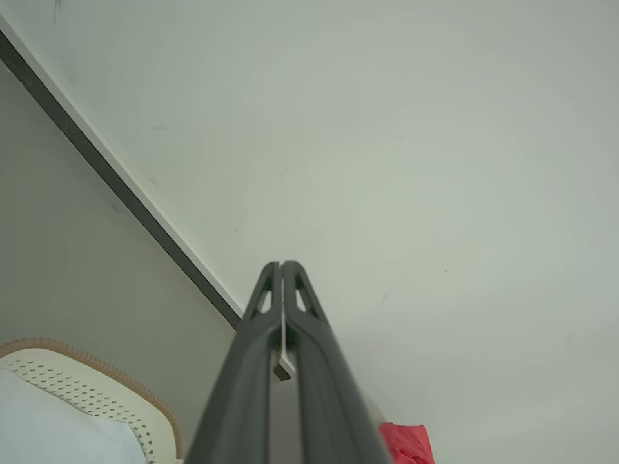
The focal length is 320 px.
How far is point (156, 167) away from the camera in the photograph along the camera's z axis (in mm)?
659

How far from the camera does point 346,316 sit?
881 millimetres

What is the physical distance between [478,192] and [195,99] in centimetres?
60.4

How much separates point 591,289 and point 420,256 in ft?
1.46

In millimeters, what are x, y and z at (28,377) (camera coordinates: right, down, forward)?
(-351, 183, 339)

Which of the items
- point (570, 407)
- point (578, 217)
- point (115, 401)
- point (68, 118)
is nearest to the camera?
point (115, 401)

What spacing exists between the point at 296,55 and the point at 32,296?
23.61 inches

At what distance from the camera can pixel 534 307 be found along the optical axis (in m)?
0.85

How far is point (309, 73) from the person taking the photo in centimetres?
57.6

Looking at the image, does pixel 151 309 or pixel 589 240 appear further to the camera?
pixel 589 240

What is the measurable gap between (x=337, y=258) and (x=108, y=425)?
22.18 inches

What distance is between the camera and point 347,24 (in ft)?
1.77

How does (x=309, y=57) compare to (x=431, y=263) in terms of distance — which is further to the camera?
(x=431, y=263)

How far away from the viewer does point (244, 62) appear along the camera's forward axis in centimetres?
56.3

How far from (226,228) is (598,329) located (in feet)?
3.38

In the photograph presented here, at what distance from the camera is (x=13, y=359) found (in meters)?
0.30

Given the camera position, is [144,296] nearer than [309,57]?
No

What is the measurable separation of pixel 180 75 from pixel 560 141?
72.9 cm

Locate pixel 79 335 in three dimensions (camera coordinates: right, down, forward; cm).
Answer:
(-39.4, 17.8, 48.7)

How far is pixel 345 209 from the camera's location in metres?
0.71

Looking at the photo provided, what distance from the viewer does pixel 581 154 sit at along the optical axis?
650 millimetres

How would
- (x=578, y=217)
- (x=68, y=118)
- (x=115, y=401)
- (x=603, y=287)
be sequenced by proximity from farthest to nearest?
1. (x=603, y=287)
2. (x=578, y=217)
3. (x=68, y=118)
4. (x=115, y=401)

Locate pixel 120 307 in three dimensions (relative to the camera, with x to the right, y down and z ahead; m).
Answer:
(-0.379, 0.152, 0.587)
